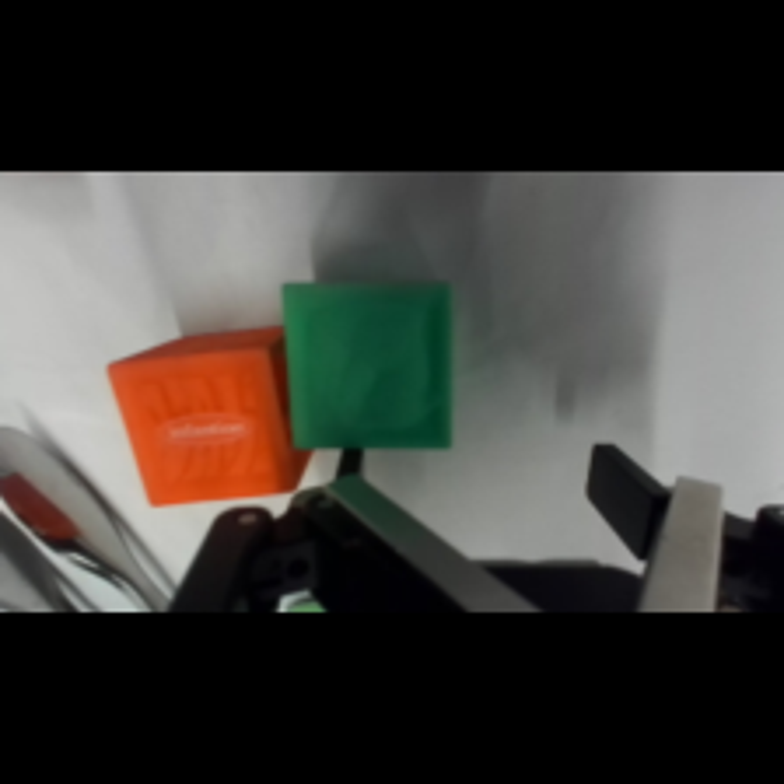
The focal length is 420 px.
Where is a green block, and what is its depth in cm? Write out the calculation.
Position in the image: (369, 365)
Opposite edges: (288, 365), (449, 365)
Span in the image = 449 − 288 = 161 px
True span ≈ 5.0 cm
Distance from the camera = focal length × true span ÷ span in the image = 420 × 5.0 ÷ 161 = 13.0 cm
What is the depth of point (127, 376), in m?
0.136
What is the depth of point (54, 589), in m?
0.222
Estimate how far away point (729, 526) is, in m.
0.107
